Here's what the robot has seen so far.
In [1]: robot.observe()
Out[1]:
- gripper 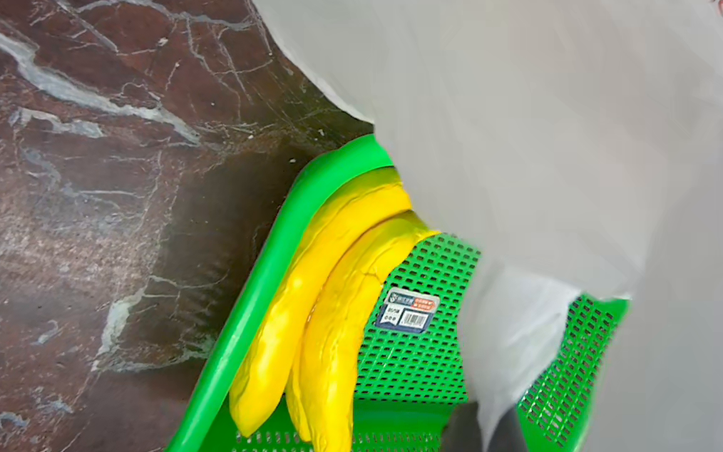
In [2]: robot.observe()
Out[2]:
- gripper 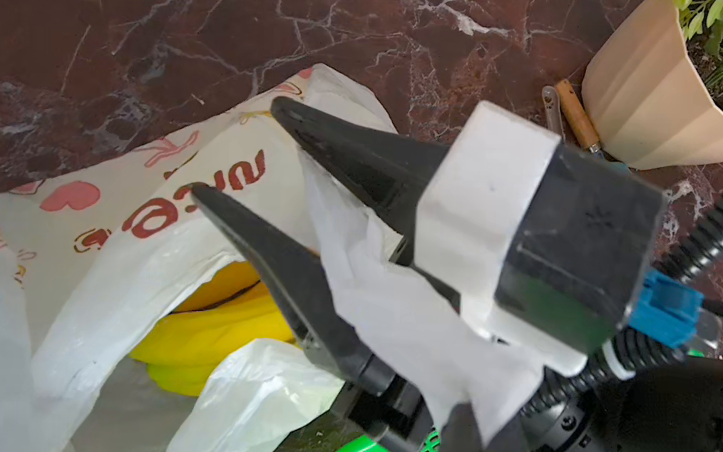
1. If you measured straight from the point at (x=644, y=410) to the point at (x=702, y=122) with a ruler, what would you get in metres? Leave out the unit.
0.332
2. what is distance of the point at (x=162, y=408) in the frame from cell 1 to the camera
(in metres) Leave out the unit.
0.385
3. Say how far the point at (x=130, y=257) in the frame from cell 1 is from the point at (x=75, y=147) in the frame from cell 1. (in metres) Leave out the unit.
0.068
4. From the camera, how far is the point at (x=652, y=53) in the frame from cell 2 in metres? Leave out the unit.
0.378
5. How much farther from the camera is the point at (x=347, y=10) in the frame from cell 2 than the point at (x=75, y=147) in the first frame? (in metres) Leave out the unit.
0.191
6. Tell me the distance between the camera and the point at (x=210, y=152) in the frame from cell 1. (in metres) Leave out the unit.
0.323
